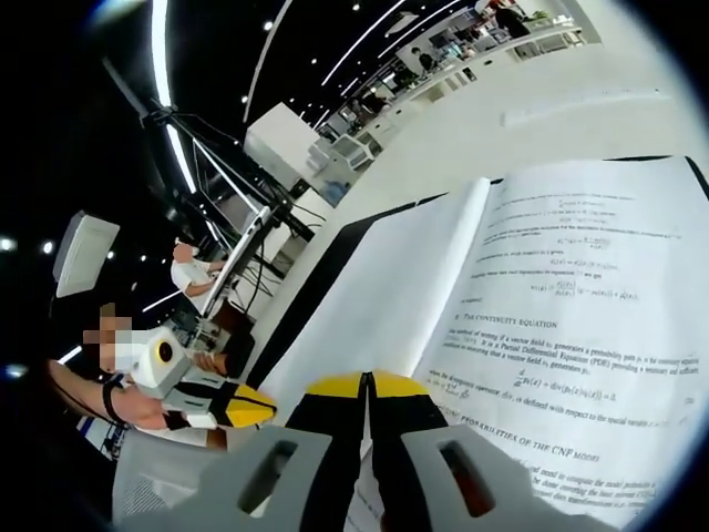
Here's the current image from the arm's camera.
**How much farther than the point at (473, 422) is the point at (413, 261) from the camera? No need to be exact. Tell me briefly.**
About 11 cm.

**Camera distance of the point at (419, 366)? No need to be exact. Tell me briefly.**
The point at (419, 366) sits about 11 cm away.

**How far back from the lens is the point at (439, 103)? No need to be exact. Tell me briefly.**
I'd say 64 cm.

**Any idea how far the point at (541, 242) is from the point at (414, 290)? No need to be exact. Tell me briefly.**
I get 9 cm.

